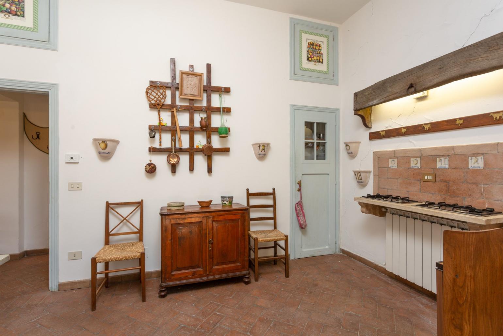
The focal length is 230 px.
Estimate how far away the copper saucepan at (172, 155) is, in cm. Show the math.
Edges: (173, 137), (173, 165)
Physical size ≈ 33.4 cm
Apparent size = 165 − 137 = 28 px
Distance from the camera = focal length × physical size ÷ apparent size = 230 × 33.4 ÷ 28 = 274.4 cm
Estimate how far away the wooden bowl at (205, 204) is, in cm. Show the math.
Edges: (197, 201), (212, 201)
Physical size ≈ 16.5 cm
Apparent size = 212 − 197 = 15 px
Distance from the camera = focal length × physical size ÷ apparent size = 230 × 16.5 ÷ 15 = 253.0 cm
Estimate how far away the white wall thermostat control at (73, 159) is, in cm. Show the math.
Edges: (64, 158), (79, 158)
Physical size ≈ 15.6 cm
Apparent size = 79 − 64 = 15 px
Distance from the camera = focal length × physical size ÷ apparent size = 230 × 15.6 ÷ 15 = 239.2 cm
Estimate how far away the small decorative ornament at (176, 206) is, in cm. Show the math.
Edges: (167, 205), (184, 205)
Physical size ≈ 18.5 cm
Apparent size = 184 − 167 = 17 px
Distance from the camera = focal length × physical size ÷ apparent size = 230 × 18.5 ÷ 17 = 250.3 cm
